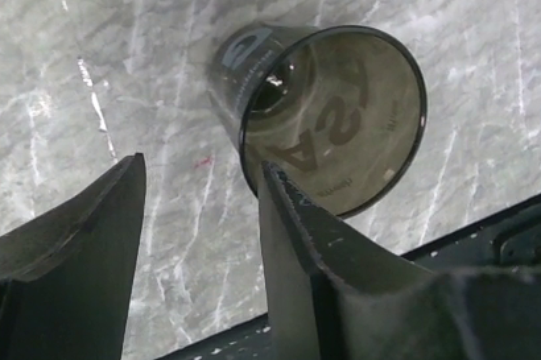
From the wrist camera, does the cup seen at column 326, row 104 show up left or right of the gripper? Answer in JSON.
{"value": "right"}

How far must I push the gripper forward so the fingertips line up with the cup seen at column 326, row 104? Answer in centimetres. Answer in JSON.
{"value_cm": 10.6}

